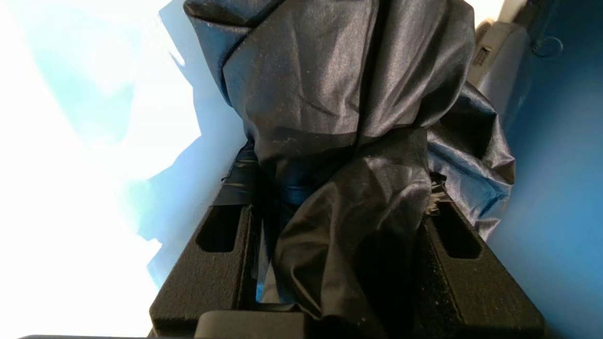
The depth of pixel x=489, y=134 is 122 mm.
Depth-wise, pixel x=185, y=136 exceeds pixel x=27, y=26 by 44 mm.
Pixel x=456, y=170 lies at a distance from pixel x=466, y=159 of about 5 mm.
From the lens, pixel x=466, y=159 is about 113 mm away.
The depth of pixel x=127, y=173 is 123 mm.
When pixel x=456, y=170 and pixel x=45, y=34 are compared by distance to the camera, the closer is pixel x=45, y=34.
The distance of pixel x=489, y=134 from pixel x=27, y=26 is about 146 mm.
